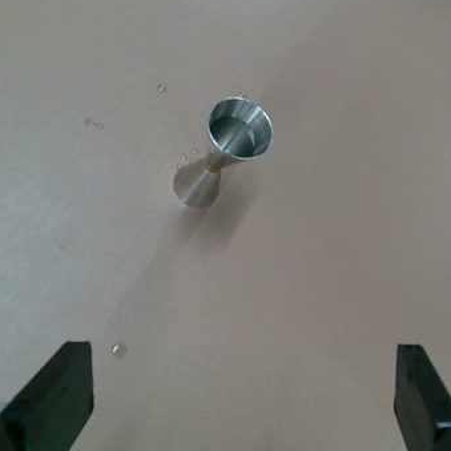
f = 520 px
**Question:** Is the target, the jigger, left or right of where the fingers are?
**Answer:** left

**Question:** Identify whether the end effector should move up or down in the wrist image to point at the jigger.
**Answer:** up

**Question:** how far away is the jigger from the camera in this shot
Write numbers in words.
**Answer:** thirty-eight centimetres

